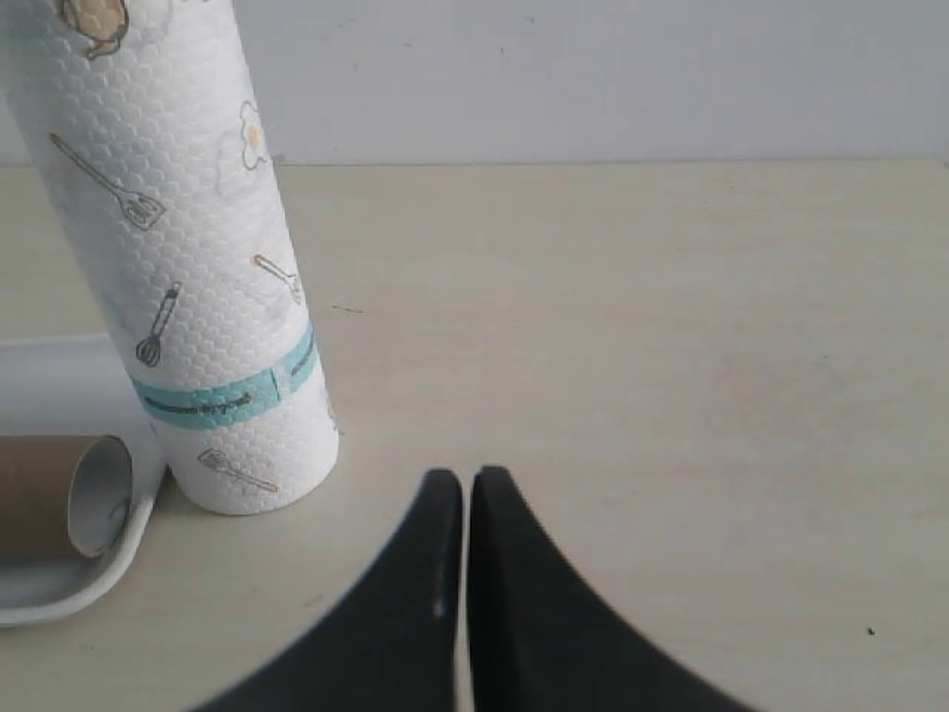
shift to point the fingers at the paper towel roll @ (134,103):
left: 10.4 centimeters, up: 5.6 centimeters
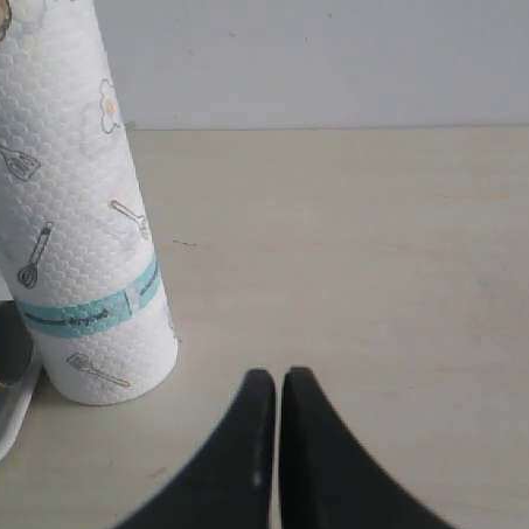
shift to point the fingers at the paper towel roll @ (13,75):
left: 10.5 centimeters, up: 5.9 centimeters
